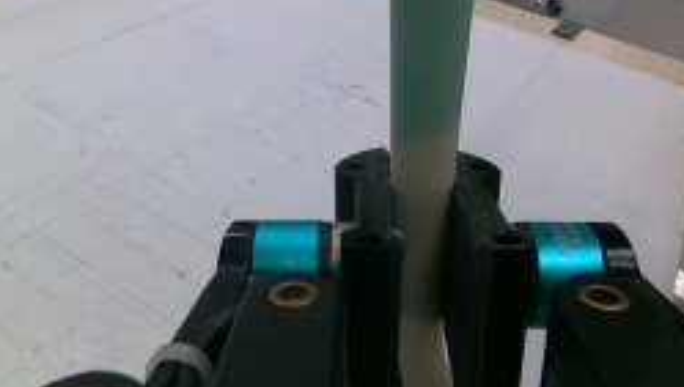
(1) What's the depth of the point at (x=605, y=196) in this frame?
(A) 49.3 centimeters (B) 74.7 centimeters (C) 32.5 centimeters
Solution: C
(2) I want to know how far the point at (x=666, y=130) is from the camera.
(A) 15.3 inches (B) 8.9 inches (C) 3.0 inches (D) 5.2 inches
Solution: A
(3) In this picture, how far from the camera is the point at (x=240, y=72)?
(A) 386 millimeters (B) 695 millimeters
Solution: A
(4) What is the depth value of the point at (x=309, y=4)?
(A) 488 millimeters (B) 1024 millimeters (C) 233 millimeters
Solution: A
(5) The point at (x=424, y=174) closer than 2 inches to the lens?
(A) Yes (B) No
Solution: B
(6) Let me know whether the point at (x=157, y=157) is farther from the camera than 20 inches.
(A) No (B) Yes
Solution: A
